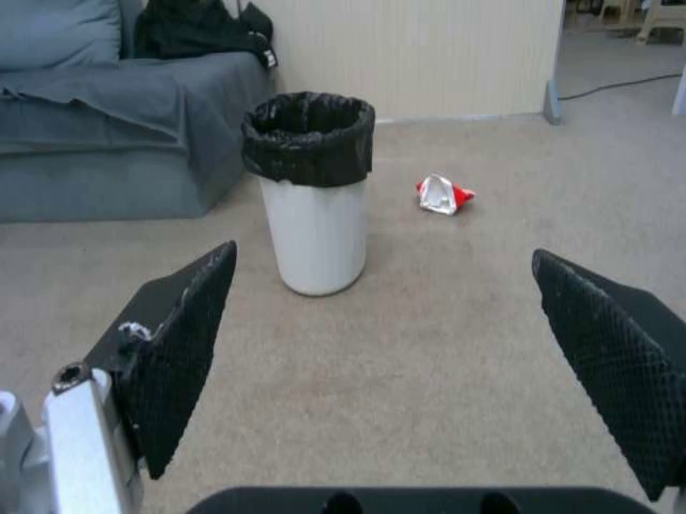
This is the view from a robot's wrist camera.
the spot at pixel <491, 272> depth from viewpoint (millimeters)	729
the spot at pixel <361, 218> depth estimate (millimeters)	704
camera depth of the bin near <315, 215> (millimeters)	640
the spot at pixel <488, 197> distance from viewpoint (millimeters)	977
Euclidean the spot at pixel <299, 363>–the bin near <315, 215> (millimeters)	199
camera depth of the spot at pixel <299, 363> (millimeters)	590
depth at the spot at pixel <362, 26> (millimeters)	1483
